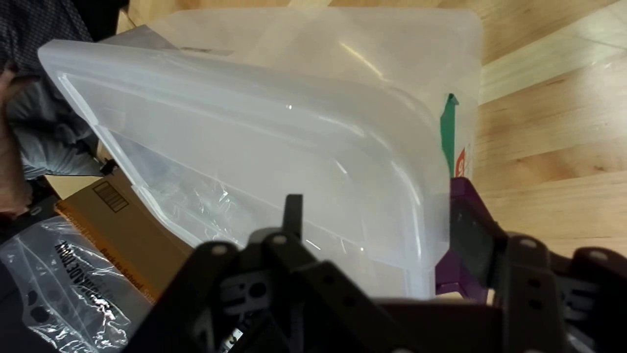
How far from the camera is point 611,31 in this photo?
19.6 cm

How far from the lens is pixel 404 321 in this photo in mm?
88

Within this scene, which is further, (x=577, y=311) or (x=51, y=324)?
(x=51, y=324)

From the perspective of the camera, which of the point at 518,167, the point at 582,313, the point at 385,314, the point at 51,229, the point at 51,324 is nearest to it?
the point at 385,314

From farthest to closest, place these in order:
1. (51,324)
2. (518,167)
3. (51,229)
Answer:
(51,229), (51,324), (518,167)

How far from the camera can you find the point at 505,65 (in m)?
0.242

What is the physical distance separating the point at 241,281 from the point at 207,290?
0.017m

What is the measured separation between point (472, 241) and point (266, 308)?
8.5cm

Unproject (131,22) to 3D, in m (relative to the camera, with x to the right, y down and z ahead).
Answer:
(-0.261, -0.220, 0.514)

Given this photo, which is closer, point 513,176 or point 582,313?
point 582,313

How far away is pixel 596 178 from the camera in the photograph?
250 millimetres

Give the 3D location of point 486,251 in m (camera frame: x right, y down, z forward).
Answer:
(0.064, 0.028, 0.133)

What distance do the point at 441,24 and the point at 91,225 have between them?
77.8cm

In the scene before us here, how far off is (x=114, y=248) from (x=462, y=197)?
2.555 feet

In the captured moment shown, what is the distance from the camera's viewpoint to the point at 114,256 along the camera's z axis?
74.6 cm

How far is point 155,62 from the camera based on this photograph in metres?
0.205

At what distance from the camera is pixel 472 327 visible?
0.282ft

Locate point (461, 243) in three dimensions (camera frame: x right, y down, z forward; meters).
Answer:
(0.064, 0.029, 0.155)

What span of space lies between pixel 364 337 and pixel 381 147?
3.13 inches

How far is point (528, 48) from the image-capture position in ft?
0.745

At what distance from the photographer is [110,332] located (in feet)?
2.648

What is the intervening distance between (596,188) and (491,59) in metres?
0.119
